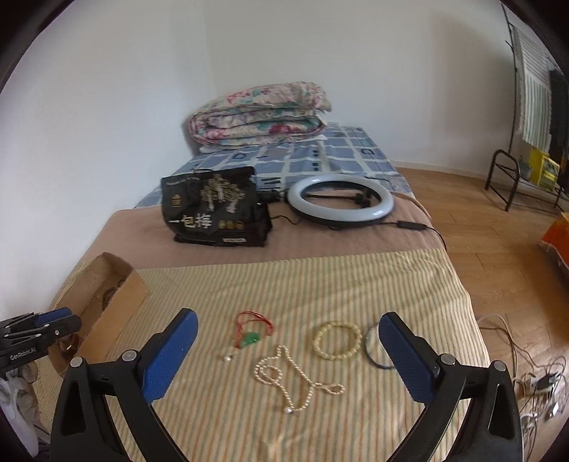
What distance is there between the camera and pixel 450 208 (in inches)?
40.12

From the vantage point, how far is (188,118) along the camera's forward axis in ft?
3.357

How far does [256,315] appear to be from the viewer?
29.9cm

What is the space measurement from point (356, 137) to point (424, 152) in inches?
29.54

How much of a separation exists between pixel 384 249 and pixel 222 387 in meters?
0.347

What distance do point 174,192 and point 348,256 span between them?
14.70 inches

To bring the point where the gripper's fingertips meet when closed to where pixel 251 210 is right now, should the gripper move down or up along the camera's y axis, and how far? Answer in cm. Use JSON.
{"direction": "up", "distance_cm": 10.1}

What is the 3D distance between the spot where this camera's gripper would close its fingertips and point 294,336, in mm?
166

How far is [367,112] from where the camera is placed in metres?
1.252

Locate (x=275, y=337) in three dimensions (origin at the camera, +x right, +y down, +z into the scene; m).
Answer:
(-0.014, 0.121, 0.274)

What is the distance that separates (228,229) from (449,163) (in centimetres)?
185.1

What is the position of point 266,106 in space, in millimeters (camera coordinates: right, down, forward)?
(-93, -682, 905)

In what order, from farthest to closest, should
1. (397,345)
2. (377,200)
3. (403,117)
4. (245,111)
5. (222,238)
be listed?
(403,117)
(245,111)
(377,200)
(222,238)
(397,345)

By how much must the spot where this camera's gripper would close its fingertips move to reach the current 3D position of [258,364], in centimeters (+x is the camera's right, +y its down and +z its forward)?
(-3.5, 11.1, 11.7)

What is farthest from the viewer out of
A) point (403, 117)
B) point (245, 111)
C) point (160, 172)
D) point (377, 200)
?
point (403, 117)

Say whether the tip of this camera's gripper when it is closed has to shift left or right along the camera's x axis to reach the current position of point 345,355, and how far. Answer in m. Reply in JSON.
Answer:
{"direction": "right", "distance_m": 0.072}

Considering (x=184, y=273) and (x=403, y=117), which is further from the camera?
(x=403, y=117)

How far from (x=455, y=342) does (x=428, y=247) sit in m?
0.204

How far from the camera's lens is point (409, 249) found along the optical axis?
367 mm

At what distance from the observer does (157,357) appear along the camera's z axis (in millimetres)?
63

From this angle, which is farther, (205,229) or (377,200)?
(377,200)

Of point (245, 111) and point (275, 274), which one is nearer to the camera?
point (275, 274)

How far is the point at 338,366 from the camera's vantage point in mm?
233

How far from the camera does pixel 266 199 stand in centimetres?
53.7

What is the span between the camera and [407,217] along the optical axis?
0.445m

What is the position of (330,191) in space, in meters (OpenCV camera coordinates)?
(0.116, -0.146, 0.553)

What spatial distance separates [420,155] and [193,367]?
1853mm
